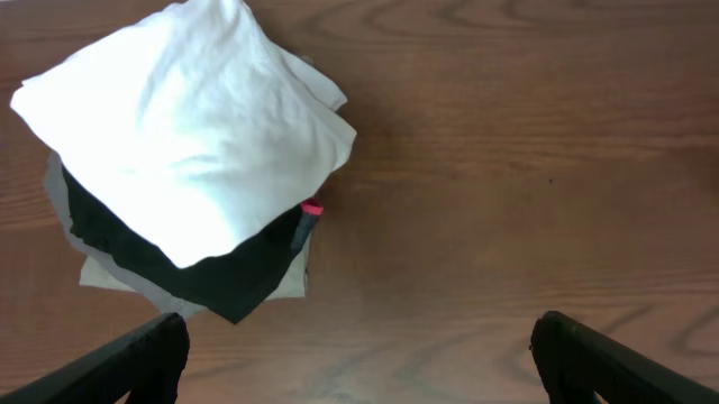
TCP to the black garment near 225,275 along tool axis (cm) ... 18.1
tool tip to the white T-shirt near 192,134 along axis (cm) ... 20.5
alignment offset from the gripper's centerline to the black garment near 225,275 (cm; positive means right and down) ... -11.7, 12.0
